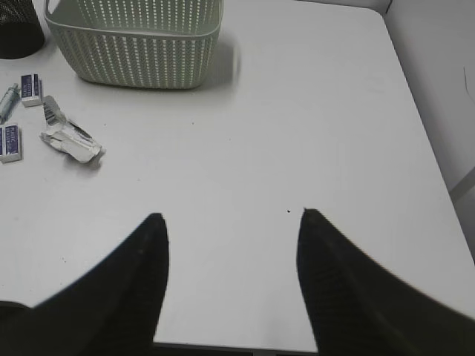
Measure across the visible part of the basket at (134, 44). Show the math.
Real span: about 18.5 cm
Edge pixels: (57, 44), (215, 44)
Span in pixels = 215 - 57 = 158 px
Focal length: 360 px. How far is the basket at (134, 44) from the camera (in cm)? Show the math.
Distance from the camera = focal length * real span / span in pixels = 360 * 18.5 / 158 = 42.2 cm
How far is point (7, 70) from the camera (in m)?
0.481
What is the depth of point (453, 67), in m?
0.489
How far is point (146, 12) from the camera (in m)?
0.536
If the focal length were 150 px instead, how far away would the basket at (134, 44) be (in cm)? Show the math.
Distance from the camera = focal length * real span / span in pixels = 150 * 18.5 / 158 = 17.6 cm
